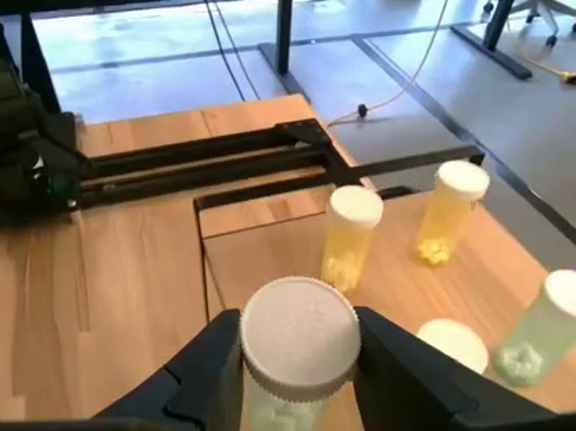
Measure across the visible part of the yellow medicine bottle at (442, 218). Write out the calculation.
True span ≈ 6.4 cm
Edges: (422, 258), (470, 163)
Apparent span = sqrt((470 - 422)^2 + (258 - 163)^2) = 106 px
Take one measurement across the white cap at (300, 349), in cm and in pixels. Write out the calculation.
True span ≈ 2.7 cm
Edges: (300, 277), (300, 401)
Apparent span = 401 - 277 = 124 px
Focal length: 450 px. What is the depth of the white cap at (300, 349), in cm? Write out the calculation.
Distance = focal length * true span / apparent span = 450 * 2.7 / 124 = 9.8 cm
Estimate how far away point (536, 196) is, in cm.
187.8
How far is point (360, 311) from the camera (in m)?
0.104
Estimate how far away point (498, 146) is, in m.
2.127
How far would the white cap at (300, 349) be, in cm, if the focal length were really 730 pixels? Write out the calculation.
Distance = focal length * true span / apparent span = 730 * 2.7 / 124 = 15.9 cm
